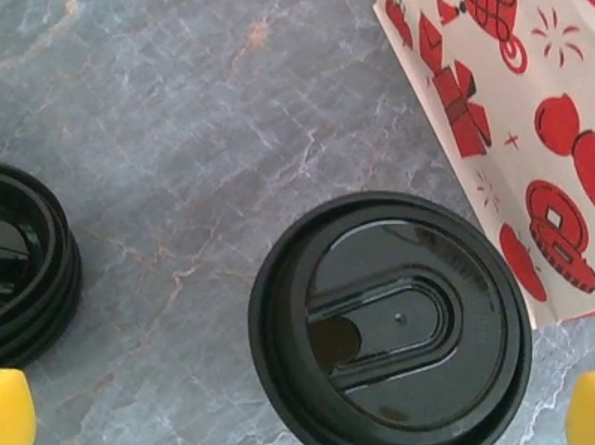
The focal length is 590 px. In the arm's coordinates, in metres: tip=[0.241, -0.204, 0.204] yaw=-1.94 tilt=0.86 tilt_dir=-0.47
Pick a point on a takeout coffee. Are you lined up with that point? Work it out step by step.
Takeout coffee: pixel (390, 335)
Where the gripper would land if lowered straight down: (271, 415)
Error right in the image ≈ 0.035 m
Error up in the image ≈ 0.022 m
Image right, in the arm's axes = (cos(yaw), sin(yaw)) = (cos(-1.94), sin(-1.94)) = (-0.361, -0.933)
Image up, in the arm's axes = (-sin(yaw), cos(yaw)) = (0.933, -0.361)
Move = error right × image right + error up × image up = 0.035 × (-0.361, -0.933) + 0.022 × (0.933, -0.361) = (0.008, -0.041) m
New position = tip + move = (0.241, -0.204) + (0.008, -0.041) = (0.249, -0.245) m
Length of the move = √(0.008² + (-0.041)²) = 0.042 m
Lined up (within 0.02 m)? 0.042 ≥ 0.02, so no
